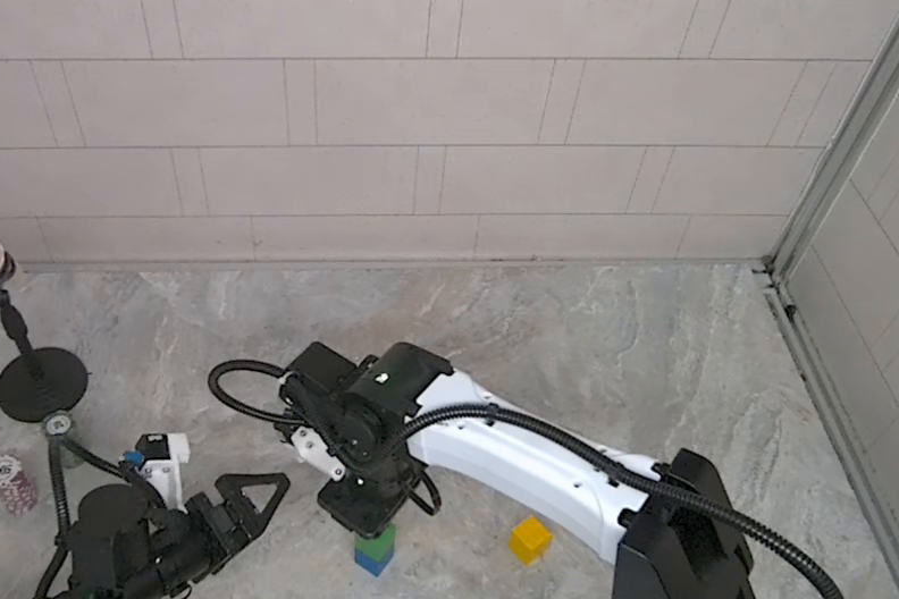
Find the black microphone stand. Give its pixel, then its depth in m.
(47, 385), 1.060 m
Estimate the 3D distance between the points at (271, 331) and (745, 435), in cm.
61.5
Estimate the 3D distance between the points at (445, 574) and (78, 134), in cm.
70.9
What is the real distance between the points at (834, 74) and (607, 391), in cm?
47.2
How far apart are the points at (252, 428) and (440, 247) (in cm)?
39.3
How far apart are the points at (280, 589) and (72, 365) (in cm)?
41.9
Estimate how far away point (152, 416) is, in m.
1.040
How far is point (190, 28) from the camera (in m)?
0.973
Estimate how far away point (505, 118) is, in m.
1.072
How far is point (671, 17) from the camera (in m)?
0.970
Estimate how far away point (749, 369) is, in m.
1.095
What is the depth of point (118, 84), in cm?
102.2
